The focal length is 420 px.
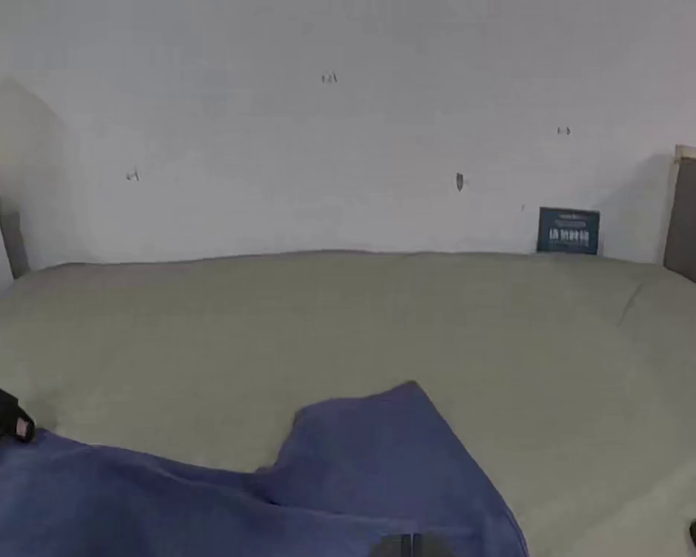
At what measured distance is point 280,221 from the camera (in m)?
1.202

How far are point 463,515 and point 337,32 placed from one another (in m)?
1.119

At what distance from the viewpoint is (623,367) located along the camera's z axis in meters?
0.474

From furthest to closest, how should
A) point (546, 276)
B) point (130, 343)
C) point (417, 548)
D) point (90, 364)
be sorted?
point (546, 276)
point (130, 343)
point (90, 364)
point (417, 548)

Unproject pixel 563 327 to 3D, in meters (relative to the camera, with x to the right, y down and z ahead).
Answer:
(0.338, 0.070, 0.601)

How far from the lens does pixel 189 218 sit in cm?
124.7

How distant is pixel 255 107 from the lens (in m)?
1.113

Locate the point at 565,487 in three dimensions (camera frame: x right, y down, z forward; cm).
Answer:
(19.5, 18.6, 31.2)

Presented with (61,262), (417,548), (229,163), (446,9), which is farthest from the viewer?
(61,262)

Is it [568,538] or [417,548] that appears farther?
[568,538]

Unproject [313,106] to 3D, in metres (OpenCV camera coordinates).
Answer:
(-0.102, -0.463, 1.088)

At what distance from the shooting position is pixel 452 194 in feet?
3.598

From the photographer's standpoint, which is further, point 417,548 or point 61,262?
point 61,262

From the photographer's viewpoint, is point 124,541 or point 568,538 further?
point 124,541

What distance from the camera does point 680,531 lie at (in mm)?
234

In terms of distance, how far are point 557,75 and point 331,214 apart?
2.356 feet

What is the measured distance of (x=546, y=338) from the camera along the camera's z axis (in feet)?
1.889

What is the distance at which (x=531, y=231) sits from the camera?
1085mm

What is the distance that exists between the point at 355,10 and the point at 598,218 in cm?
86.5

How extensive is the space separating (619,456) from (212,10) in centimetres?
136.2

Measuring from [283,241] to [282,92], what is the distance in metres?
0.418

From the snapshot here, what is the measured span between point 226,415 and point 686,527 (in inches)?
19.67

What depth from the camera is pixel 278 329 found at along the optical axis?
682 millimetres
